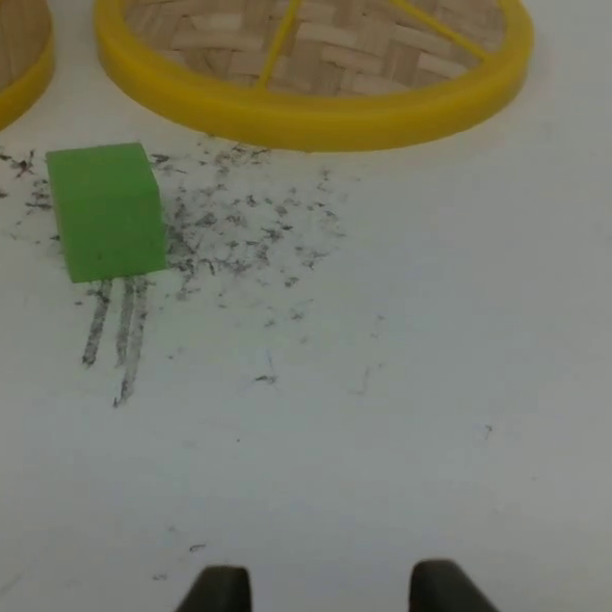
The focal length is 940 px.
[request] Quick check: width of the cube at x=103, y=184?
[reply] About 0.035 metres.
